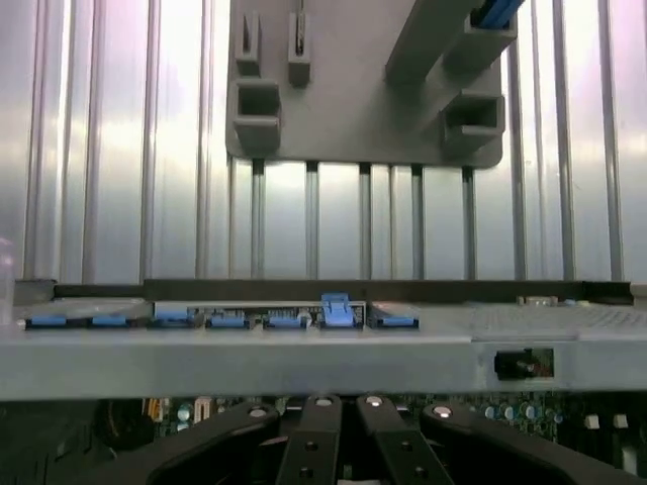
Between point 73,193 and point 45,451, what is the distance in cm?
18.1

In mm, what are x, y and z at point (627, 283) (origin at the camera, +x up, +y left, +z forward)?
(-23, -194, 251)

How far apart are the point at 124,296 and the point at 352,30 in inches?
10.00

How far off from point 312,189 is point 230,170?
61 mm

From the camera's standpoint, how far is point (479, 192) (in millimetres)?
304

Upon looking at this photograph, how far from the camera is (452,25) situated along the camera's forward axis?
0.746 feet

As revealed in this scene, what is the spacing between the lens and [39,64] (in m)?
0.282

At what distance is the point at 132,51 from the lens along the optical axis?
0.289 meters

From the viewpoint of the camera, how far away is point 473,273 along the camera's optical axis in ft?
0.977

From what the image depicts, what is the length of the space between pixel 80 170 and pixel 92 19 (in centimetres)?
11.2

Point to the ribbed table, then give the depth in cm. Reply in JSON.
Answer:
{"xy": [122, 152], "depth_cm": 28.3}

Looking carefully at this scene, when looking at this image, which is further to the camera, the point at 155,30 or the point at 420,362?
the point at 155,30

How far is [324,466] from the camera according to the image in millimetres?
75

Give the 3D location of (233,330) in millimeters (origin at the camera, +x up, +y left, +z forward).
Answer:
(-29, 31, 140)

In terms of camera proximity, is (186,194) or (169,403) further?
(186,194)

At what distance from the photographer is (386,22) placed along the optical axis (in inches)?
11.83

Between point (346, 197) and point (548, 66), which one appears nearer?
point (346, 197)

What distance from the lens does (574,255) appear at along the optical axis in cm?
30.5
